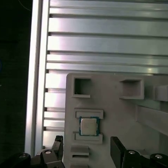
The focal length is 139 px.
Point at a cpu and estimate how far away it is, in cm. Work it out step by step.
Location: (89, 125)
Edges: (79, 126), (99, 126)
Size in pixels = 99 - 79 = 20 px
Real size ~ 3.8 cm
Depth = focal length * real size / size in pixels = 139 * 3.8 / 20 = 26.4 cm
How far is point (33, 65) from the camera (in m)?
0.29
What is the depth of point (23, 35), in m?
1.16
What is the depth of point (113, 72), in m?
0.29
